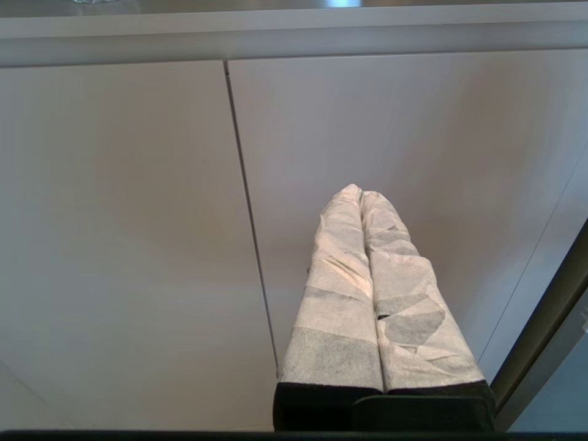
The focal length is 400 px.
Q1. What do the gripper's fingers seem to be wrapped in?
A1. Some kind of tape

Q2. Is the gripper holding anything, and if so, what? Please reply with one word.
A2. Nothing

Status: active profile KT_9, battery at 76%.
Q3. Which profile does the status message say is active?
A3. The active profile is KT_9.

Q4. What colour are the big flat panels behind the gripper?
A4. The panels are white or pale grey.

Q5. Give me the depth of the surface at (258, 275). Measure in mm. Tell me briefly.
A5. Maybe 640 millimetres.

